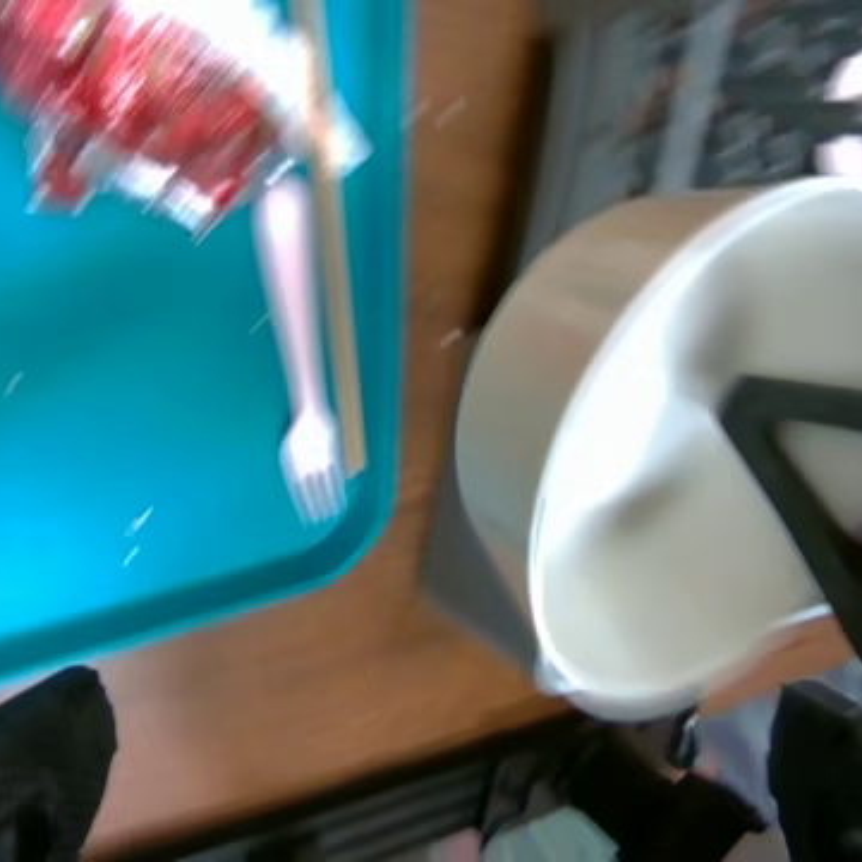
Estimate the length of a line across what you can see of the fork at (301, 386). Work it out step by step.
True span ≈ 16.3 cm
Endpoints: (277, 181), (318, 521)
Span in pixels = √((318 − 277)² + (521 − 181)²) = 342 px
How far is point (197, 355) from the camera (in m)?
0.33
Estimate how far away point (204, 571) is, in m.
0.36
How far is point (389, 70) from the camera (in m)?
0.33
